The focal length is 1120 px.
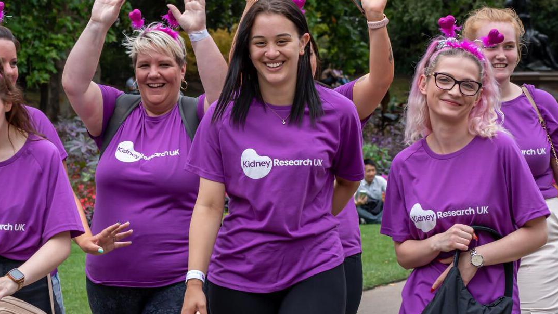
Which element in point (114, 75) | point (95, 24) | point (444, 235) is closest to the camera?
point (444, 235)

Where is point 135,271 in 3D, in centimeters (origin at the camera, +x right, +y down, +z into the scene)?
(-53, 42, 417)

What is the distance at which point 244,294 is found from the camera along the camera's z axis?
3.55 metres

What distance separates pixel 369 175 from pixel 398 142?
4.80 meters

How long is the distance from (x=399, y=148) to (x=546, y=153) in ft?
52.9

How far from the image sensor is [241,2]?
27.1m

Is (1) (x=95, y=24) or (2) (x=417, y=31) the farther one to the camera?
(2) (x=417, y=31)

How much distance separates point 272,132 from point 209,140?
21cm

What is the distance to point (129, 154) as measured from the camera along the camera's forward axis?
4228mm

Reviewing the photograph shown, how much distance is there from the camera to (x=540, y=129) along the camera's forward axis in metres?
4.44

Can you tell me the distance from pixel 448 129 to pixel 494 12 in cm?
105

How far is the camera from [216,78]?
164 inches

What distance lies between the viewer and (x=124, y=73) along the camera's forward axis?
36.2 m

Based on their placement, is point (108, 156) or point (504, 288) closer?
point (504, 288)

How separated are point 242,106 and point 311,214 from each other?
421 millimetres

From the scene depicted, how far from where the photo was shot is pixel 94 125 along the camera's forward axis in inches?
173

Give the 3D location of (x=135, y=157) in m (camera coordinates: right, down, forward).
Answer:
(-0.53, 0.00, 4.22)

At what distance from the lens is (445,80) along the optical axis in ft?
12.1

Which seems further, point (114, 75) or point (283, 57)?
point (114, 75)

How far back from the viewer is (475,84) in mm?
3670

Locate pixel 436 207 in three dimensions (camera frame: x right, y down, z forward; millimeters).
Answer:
(508, 164, 3607)

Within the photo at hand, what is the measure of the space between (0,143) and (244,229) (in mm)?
927

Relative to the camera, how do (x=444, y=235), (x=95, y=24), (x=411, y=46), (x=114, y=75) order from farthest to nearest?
(x=411, y=46)
(x=114, y=75)
(x=95, y=24)
(x=444, y=235)
